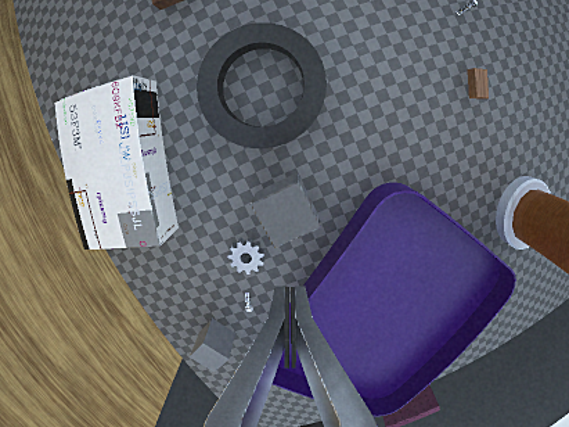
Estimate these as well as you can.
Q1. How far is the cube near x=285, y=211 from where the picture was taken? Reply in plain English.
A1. It's 249 mm away.

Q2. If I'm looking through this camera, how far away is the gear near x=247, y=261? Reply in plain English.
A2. 307 mm or so.

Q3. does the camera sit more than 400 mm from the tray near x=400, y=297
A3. No.

